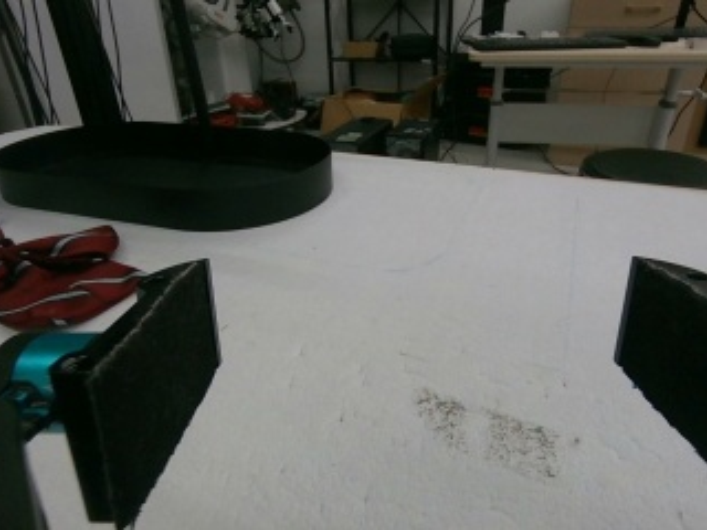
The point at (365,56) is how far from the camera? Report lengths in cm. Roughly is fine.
312 cm
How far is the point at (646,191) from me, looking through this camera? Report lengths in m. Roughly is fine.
0.37 m
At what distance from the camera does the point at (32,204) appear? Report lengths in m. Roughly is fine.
0.37 m
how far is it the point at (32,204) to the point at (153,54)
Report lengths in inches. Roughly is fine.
73 in
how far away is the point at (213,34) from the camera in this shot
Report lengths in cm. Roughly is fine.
261 cm
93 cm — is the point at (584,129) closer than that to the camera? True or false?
false
